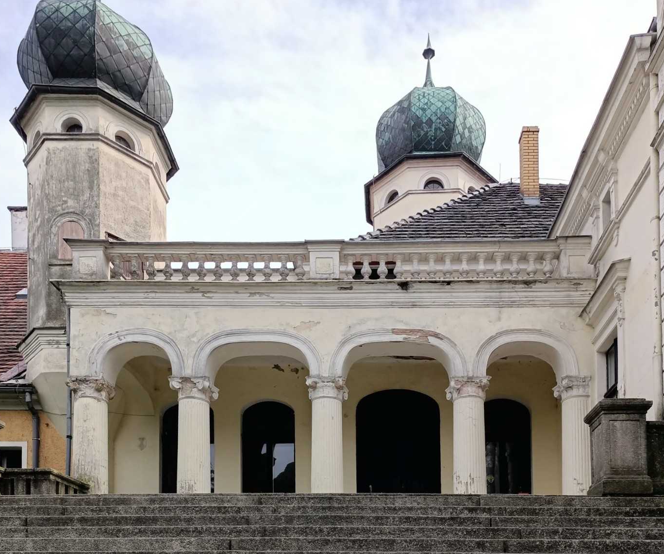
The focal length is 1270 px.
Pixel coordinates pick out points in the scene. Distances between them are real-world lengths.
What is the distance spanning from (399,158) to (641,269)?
873 inches

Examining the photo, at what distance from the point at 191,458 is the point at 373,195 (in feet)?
69.8

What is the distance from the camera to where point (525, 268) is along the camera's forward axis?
20.3 metres

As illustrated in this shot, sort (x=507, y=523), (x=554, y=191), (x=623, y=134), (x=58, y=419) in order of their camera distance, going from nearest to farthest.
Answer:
1. (x=507, y=523)
2. (x=623, y=134)
3. (x=58, y=419)
4. (x=554, y=191)

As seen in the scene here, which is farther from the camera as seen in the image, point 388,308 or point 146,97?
point 146,97

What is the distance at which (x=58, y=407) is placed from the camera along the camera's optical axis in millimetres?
22547

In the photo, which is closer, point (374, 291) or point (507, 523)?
point (507, 523)

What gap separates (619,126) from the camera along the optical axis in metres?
17.7

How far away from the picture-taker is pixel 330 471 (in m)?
19.3

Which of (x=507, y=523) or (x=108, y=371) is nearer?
(x=507, y=523)

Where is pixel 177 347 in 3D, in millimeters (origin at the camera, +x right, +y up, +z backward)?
(-2434, -1116, -19903)

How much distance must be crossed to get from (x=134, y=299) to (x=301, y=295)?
265 cm

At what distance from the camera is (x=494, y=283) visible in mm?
19953

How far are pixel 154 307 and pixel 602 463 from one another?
347 inches

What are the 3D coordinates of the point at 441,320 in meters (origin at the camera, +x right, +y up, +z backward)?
(1.72, -0.69, -19.96)

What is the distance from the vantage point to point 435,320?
19986 mm

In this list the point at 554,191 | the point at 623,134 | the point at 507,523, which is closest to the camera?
the point at 507,523

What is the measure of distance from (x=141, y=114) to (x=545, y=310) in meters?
8.66

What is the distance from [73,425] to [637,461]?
31.5ft

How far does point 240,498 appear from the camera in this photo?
13.0 meters

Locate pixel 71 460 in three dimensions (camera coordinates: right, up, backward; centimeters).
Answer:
(-407, -287, -1966)

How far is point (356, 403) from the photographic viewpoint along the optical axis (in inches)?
895

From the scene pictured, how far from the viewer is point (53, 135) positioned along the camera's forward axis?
2295 centimetres
